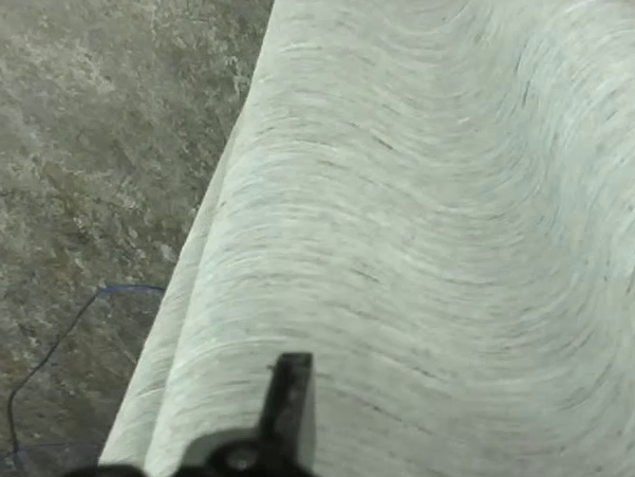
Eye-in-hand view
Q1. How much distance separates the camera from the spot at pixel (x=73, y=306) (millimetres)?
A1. About 1899 millimetres.

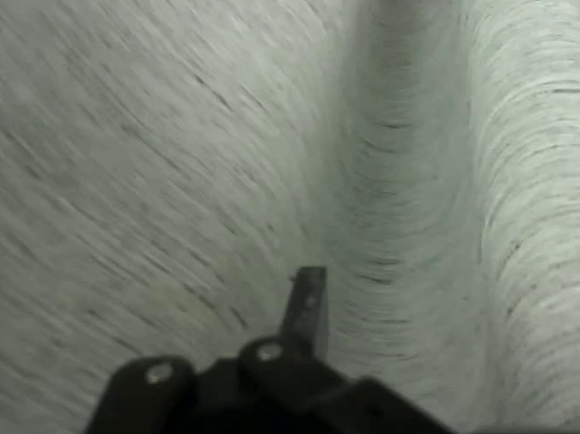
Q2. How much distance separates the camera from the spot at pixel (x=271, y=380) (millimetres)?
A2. About 109 millimetres.

